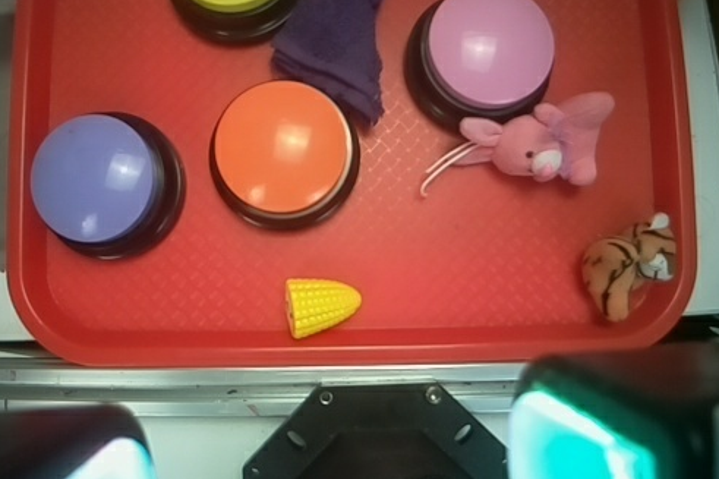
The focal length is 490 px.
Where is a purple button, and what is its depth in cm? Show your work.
Position in the image: (489, 35)
Endpoints: (428, 45), (554, 45)
Apparent size = 554 - 428 = 126 px
Physical size ≈ 7.0 cm
Distance = focal length × physical size / apparent size = 490 × 7.0 / 126 = 27.2 cm
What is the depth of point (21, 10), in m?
0.282
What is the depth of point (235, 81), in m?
0.290
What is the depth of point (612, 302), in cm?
27.2
